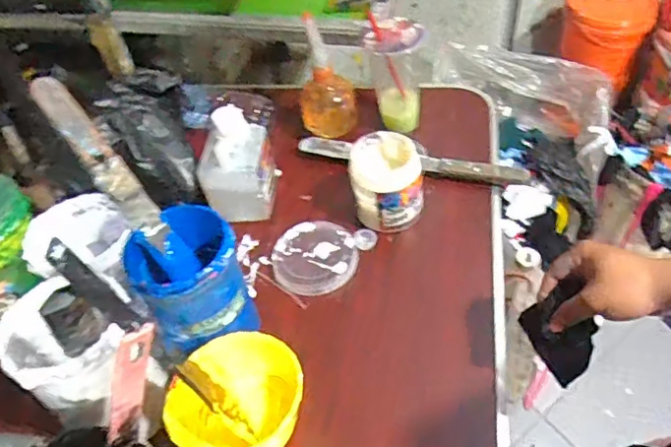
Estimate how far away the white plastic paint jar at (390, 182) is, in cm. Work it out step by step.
Endpoints: (385, 131), (385, 233)
True size ≈ 12.5 cm
Apparent size = 233 − 131 = 102 px
Focal length ≈ 560 px
Distance = focal length × true size ÷ apparent size = 560 × 12.5 ÷ 102 = 68.6 cm
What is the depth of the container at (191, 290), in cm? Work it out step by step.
Endpoints: (162, 210), (210, 340)
True size ≈ 13.7 cm
Apparent size = √((210 − 162)² + (340 − 210)²) = 139 px
Distance = focal length × true size ÷ apparent size = 560 × 13.7 ÷ 139 = 55.2 cm
